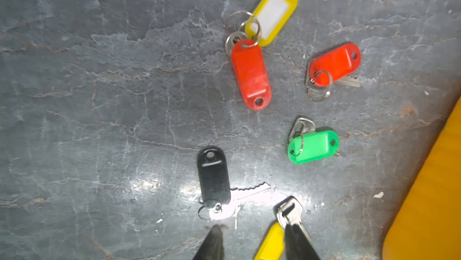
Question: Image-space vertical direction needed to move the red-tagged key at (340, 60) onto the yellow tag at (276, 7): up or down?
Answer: Up

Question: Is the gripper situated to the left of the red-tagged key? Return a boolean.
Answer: True

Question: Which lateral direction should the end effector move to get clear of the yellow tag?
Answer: Left

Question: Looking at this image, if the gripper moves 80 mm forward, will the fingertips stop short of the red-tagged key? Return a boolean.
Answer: True

